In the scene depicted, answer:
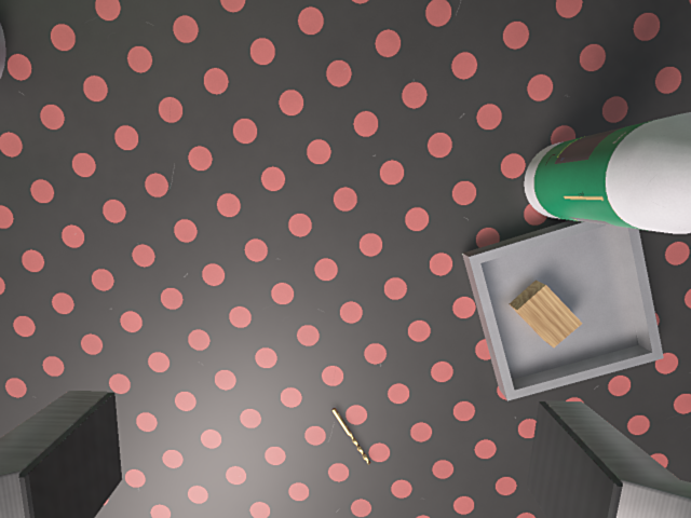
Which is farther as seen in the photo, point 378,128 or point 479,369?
point 479,369

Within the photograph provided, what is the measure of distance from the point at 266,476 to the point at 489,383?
200mm

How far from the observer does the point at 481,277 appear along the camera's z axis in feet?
0.895

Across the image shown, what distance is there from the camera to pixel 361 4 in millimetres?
260

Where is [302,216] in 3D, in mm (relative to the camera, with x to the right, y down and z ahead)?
(-31, -31, 285)

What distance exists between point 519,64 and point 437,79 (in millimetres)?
56

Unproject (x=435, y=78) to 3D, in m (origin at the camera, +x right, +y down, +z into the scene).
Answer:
(0.062, -0.125, 0.266)

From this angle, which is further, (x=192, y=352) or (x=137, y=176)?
(x=192, y=352)

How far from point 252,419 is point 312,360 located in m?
0.072

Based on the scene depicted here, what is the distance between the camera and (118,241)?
291 millimetres

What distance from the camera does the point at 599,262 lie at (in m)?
0.283

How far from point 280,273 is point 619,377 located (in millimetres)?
275

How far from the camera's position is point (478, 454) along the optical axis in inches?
12.42

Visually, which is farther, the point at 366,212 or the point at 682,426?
the point at 682,426

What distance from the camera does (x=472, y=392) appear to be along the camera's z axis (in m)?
0.306

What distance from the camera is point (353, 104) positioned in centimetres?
27.1

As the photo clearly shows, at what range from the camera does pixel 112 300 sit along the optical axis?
300 millimetres
